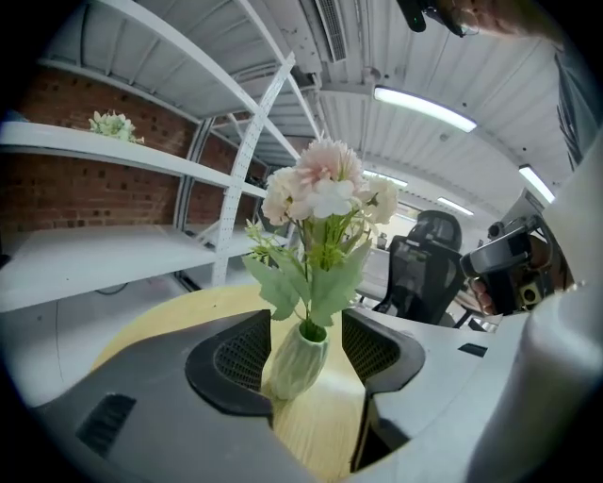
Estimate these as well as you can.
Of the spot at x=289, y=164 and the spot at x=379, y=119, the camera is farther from the spot at x=379, y=119.
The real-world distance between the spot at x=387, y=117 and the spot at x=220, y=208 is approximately 2.8 metres.
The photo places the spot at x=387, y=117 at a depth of 1.7 metres.
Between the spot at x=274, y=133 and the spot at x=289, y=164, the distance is 0.7 metres.
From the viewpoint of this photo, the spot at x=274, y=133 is 0.8 metres away.
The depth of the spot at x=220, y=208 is 1.4 metres.
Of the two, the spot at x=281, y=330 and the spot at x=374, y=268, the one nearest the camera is the spot at x=281, y=330.
